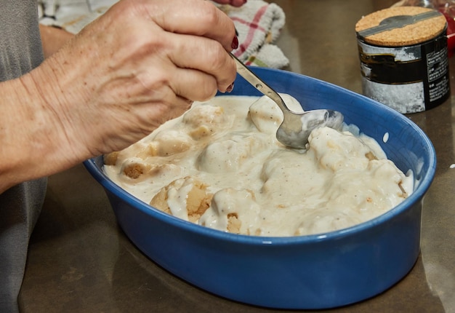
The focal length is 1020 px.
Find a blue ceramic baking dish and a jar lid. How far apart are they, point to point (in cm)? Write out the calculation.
Blue ceramic baking dish: at (294, 257), depth ≈ 70.5 cm
Jar lid: at (400, 26), depth ≈ 94.5 cm
Difference across the image ≈ 22.1 cm
Depth difference = 94.5 - 70.5 = 24.0 cm
Straight-line distance = sqrt(difference across the image^2 + depth difference^2) = sqrt(22.1^2 + 24.0^2) = 32.6 cm
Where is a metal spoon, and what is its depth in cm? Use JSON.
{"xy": [293, 120], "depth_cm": 86.1}
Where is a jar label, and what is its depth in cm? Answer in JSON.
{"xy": [408, 68], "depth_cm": 92.9}
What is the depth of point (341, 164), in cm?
79.6
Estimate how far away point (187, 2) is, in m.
0.74
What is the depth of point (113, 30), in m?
0.74
